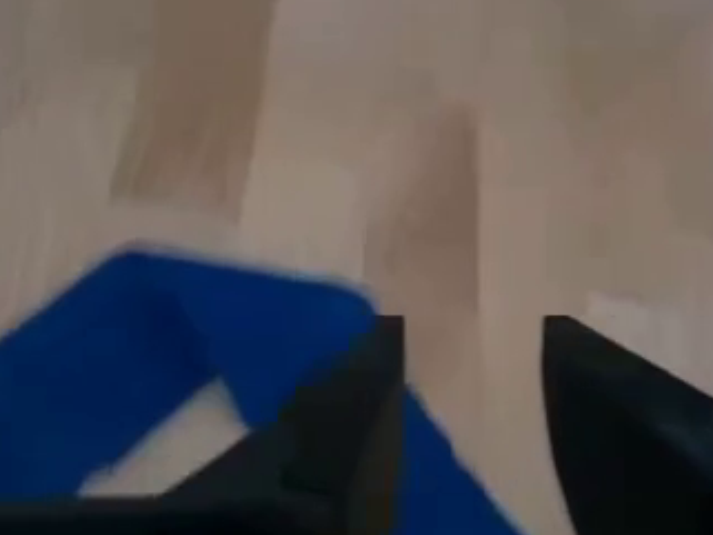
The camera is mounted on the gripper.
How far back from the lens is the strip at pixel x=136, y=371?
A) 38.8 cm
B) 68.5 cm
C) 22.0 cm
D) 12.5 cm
C) 22.0 cm
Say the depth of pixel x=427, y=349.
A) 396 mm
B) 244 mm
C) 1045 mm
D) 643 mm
B) 244 mm
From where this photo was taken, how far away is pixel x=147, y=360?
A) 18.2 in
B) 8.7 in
B) 8.7 in
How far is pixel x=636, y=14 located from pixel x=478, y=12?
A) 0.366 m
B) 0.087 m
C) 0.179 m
B) 0.087 m
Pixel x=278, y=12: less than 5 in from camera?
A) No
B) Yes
A) No
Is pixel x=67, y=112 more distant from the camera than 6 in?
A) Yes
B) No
A) Yes
